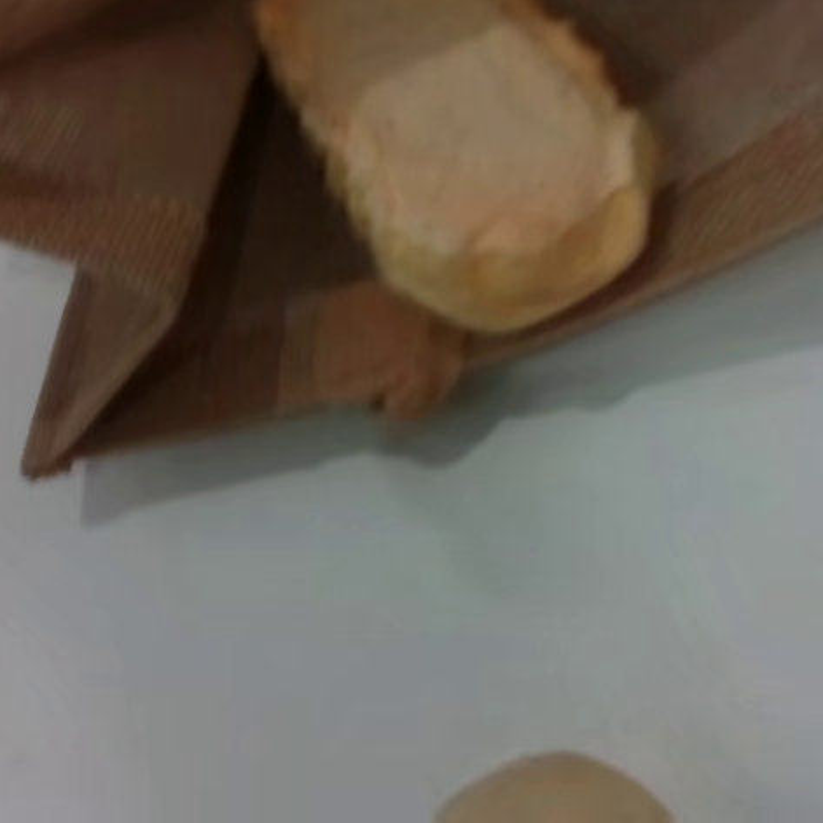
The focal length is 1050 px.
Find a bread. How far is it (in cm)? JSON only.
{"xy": [490, 166], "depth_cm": 22.1}
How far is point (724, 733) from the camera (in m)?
0.202
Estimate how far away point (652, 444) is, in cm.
23.2
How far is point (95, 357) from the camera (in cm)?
26.9
